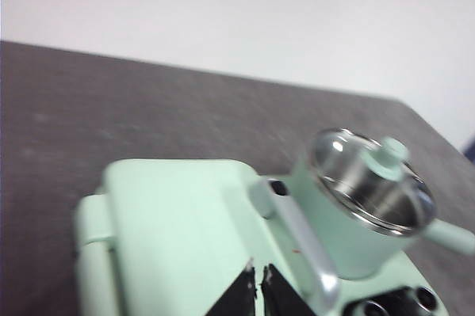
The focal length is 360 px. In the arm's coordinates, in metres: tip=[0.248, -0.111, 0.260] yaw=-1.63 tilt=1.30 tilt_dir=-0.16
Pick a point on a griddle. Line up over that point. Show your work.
Griddle: at (178, 237)
Where the gripper would land: below the picture
Offset right in the picture ≈ -0.026 m
Offset up in the picture ≈ 0.142 m
Picture right, in the arm's axes = (cos(yaw), sin(yaw)) = (cos(-1.63), sin(-1.63)) = (-0.059, -0.998)
Picture up, in the arm's axes = (-sin(yaw), cos(yaw)) = (0.998, -0.059)
Move = offset right × picture right + offset up × picture up = -0.026 × (-0.059, -0.998) + 0.142 × (0.998, -0.059) = (0.143, 0.018) m
Target = tip + move = (0.248, -0.111) + (0.143, 0.018) = (0.391, -0.093) m
Length of the move = √(0.143² + 0.018²) = 0.144 m
Already lined up (within 0.02 m)? 0.144 ≥ 0.02, so no
